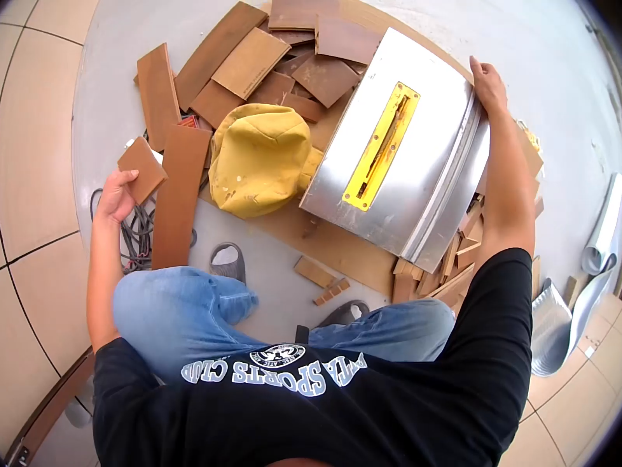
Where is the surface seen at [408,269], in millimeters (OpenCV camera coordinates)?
(316, 116, 730)

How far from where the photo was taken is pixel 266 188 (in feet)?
1.699

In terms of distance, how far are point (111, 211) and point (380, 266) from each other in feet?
2.389

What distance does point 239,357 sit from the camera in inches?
11.70

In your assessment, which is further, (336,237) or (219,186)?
(336,237)

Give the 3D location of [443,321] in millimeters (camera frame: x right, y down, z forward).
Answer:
(266, 172, 401)

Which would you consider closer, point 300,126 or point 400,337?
point 400,337

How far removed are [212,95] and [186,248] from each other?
1.497 feet

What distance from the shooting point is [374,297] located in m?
0.777

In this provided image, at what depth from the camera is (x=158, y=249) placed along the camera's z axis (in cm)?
62.3

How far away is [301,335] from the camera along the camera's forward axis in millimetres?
491

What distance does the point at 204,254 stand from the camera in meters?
0.719

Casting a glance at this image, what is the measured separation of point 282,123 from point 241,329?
2.218 feet

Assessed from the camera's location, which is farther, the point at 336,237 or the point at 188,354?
the point at 336,237

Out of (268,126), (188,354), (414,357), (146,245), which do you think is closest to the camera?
(188,354)

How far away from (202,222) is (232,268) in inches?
6.80

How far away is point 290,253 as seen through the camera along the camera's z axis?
0.719m

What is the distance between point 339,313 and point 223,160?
586mm

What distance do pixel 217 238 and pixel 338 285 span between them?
40.4cm

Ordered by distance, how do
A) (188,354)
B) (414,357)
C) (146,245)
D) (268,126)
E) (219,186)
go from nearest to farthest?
(188,354) < (414,357) < (268,126) < (219,186) < (146,245)

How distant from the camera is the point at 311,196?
15.51 inches

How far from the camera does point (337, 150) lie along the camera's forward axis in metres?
0.376

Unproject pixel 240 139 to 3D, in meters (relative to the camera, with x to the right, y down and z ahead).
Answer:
(-0.163, -0.221, 0.516)
